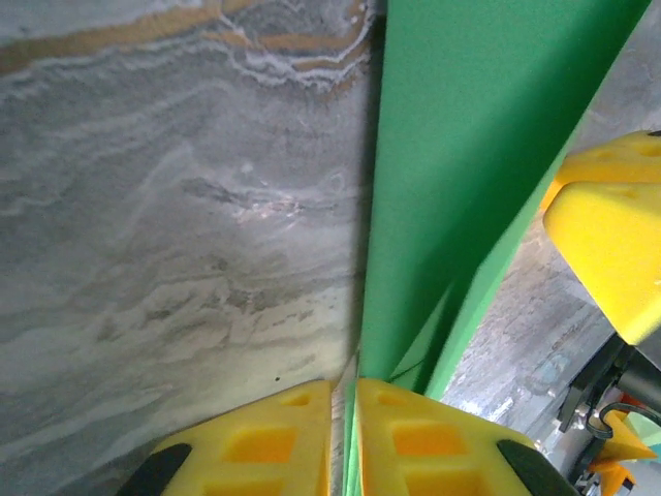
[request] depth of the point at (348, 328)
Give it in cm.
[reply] About 8.9 cm.
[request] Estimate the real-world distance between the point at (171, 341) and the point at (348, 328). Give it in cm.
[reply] About 3.9 cm.
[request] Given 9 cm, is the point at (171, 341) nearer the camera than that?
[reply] Yep.
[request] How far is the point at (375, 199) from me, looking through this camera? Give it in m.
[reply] About 0.074 m.
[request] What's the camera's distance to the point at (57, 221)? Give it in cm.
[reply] About 4.4 cm.
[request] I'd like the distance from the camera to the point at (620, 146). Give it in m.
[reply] About 0.122 m.
